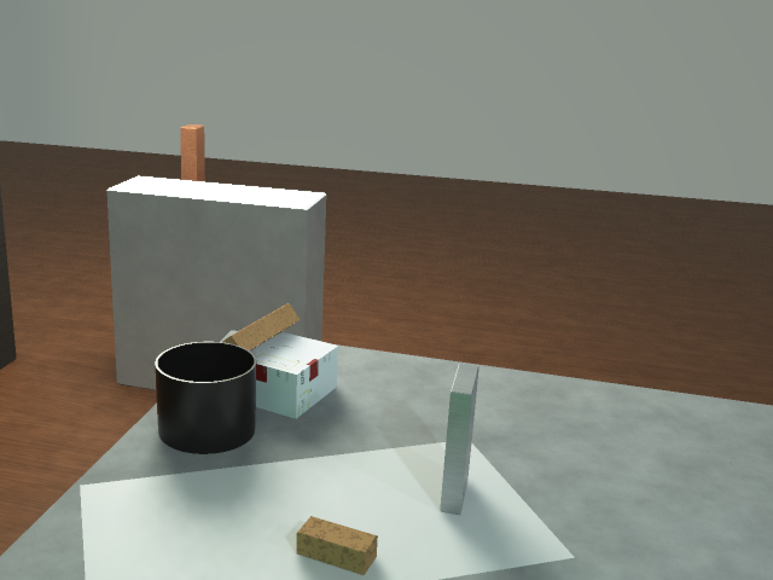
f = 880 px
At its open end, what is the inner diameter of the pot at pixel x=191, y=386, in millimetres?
97
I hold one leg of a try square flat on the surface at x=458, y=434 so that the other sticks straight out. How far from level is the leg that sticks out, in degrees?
0
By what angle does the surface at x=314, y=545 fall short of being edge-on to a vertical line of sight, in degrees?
1
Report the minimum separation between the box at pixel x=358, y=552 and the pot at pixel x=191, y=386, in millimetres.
160
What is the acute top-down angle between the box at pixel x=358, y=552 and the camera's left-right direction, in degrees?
21
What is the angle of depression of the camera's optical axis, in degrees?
19
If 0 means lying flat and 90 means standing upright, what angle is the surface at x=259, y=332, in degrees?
50
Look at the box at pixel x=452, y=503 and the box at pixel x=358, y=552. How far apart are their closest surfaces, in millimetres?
90
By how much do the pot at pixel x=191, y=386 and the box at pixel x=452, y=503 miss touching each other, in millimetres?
200
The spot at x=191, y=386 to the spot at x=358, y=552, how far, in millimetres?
240
